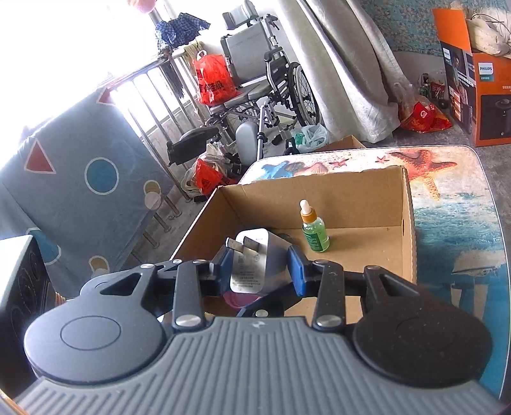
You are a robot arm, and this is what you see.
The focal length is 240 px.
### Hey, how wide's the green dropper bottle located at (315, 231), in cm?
3.3 centimetres

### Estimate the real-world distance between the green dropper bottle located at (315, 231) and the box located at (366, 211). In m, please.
0.086 metres

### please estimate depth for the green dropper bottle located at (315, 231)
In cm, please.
34.3 centimetres

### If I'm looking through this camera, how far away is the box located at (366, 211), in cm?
33.9 centimetres

